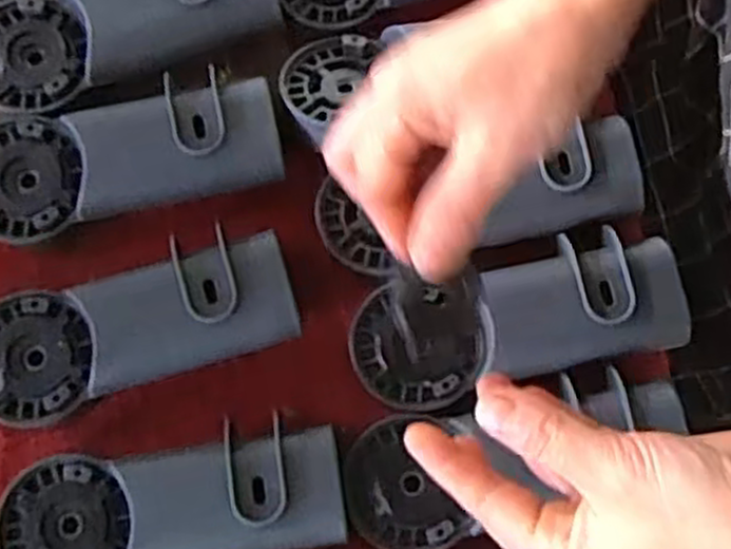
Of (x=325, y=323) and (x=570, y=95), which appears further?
(x=325, y=323)

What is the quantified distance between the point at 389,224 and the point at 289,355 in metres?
0.14

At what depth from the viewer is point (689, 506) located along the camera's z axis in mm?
257

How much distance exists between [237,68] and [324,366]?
17.1 centimetres

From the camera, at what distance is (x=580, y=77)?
10.91 inches

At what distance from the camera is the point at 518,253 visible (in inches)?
16.36

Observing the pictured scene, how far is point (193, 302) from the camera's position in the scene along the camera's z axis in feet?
1.30

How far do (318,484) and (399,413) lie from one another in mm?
52

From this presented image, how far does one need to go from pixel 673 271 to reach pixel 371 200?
17.5 cm

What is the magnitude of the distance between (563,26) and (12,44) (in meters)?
0.30

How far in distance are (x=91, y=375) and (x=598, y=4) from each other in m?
0.28

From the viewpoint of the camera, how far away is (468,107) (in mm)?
280

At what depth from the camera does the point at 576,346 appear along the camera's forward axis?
1.297 feet

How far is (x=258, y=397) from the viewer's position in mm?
417

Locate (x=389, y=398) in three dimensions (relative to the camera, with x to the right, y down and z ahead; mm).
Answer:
(12, 61, 406)

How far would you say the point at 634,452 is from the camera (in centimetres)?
27.2

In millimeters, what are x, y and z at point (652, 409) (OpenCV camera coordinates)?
(136, 64, 387)

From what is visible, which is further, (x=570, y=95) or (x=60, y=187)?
(x=60, y=187)

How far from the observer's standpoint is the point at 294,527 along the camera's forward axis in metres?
0.38

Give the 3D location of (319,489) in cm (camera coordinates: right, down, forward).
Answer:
(-2.2, 10.0, 38.6)
